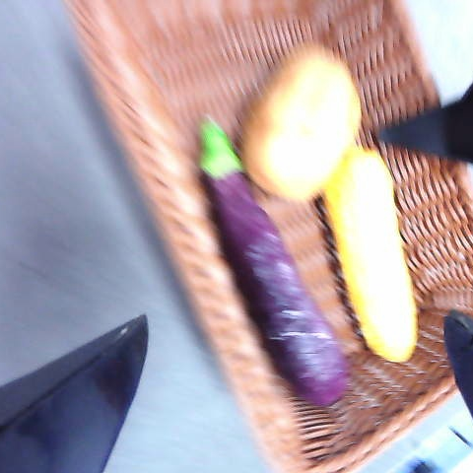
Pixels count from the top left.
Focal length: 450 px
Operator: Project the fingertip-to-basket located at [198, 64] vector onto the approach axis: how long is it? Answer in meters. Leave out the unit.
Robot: 0.207
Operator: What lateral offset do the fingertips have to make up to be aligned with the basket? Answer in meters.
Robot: left 0.066
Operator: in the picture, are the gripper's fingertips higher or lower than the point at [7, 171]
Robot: lower
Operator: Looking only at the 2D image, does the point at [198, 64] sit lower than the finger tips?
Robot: no
